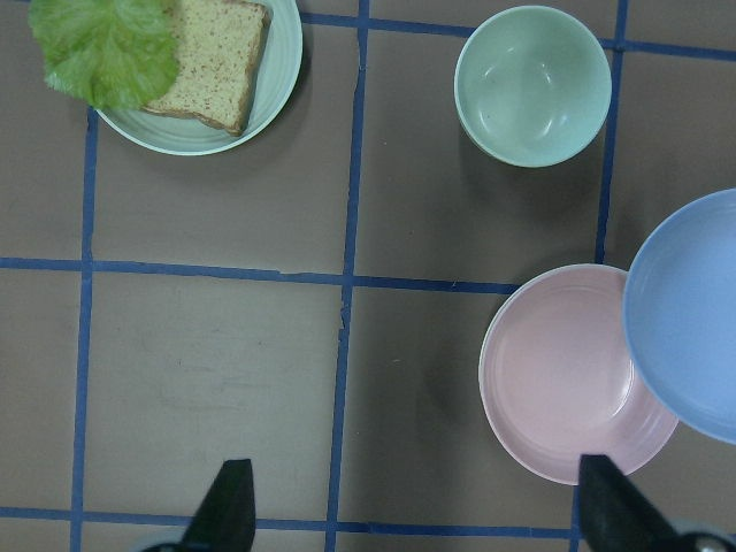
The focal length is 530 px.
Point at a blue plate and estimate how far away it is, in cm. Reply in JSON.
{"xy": [681, 284], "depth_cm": 46.0}
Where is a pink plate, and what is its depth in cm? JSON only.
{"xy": [564, 393], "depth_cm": 51.7}
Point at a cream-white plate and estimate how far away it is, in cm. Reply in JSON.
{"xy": [167, 135], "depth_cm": 48.4}
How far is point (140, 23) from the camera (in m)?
0.440
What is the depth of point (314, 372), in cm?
51.0
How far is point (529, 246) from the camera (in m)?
0.516
